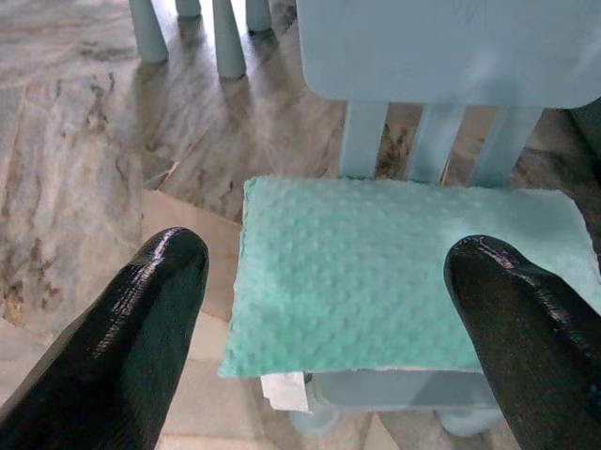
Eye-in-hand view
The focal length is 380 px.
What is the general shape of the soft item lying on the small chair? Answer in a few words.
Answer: Roughly rectangular
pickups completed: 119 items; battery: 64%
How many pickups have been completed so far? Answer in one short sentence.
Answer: So far, 119 items have been picked up.
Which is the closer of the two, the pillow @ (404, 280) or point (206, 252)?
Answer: point (206, 252)
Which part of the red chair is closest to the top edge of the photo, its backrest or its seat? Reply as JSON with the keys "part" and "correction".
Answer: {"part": "backrest", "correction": "The chair is light blue, not red."}
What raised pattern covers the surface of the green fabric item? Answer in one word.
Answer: Dots
